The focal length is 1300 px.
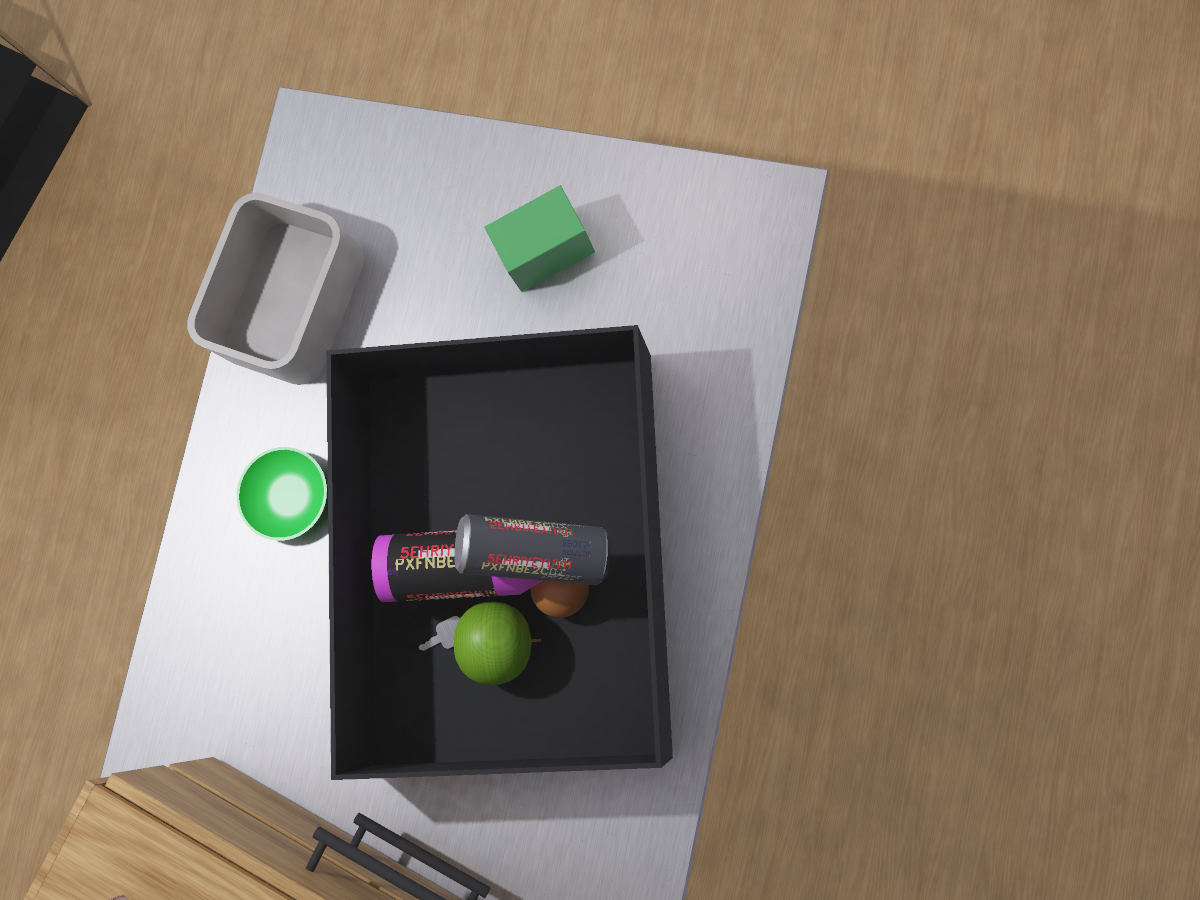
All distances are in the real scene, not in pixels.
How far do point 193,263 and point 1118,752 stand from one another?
178.2 centimetres

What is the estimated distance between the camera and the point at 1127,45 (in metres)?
2.197

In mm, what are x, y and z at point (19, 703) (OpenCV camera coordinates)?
(-1020, 445, 2284)

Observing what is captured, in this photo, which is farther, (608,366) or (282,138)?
(282,138)

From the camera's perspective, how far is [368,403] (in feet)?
4.426

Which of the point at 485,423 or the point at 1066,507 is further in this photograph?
the point at 1066,507

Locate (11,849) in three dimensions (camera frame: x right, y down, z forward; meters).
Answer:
(-1.015, 0.689, 2.243)

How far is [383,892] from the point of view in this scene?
1167mm

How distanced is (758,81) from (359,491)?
1303 mm

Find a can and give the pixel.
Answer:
[531,550]

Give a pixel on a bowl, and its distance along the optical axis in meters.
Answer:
(281,493), 1.349 meters

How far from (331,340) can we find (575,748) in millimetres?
491

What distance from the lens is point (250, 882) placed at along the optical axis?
42.01 inches

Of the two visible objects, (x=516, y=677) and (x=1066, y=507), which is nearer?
(x=516, y=677)

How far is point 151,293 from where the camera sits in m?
2.376

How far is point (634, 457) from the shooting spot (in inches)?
51.34

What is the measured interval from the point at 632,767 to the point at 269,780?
1.313ft

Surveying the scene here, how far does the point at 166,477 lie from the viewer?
7.592 feet

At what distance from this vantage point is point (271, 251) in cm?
139.6
